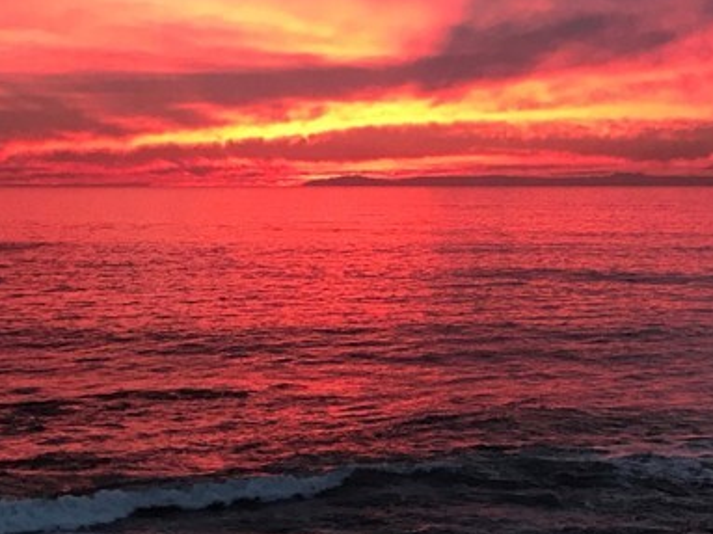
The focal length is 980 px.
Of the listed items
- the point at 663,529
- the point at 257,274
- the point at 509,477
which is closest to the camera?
the point at 663,529

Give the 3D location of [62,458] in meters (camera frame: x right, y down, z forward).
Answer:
(-6.89, 4.49, 23.37)

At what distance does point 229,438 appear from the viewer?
25.6 m

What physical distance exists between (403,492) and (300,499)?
220cm

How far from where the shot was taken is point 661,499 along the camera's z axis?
20658 millimetres

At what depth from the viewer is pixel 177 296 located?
179 feet

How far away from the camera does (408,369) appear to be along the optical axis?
3529 cm

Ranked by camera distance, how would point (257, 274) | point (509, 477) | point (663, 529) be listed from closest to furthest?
point (663, 529), point (509, 477), point (257, 274)

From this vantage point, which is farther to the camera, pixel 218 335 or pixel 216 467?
pixel 218 335

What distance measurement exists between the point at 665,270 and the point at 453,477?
50.5 metres

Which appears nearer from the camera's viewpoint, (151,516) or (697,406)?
(151,516)

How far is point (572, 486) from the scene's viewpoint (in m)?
21.6

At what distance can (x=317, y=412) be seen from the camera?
2851cm

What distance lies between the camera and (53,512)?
19731 millimetres

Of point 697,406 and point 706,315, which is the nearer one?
point 697,406

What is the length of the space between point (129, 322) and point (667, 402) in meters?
24.6

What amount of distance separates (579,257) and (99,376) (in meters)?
53.5

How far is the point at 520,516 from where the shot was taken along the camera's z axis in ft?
64.5

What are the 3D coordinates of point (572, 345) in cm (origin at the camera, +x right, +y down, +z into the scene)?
(879, 318, 4000)

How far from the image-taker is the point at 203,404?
96.4 feet

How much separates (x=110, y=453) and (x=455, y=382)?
517 inches

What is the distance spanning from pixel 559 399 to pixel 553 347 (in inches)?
373

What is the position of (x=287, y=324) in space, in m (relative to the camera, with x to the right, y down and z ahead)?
(-3.15, 2.64, 45.27)
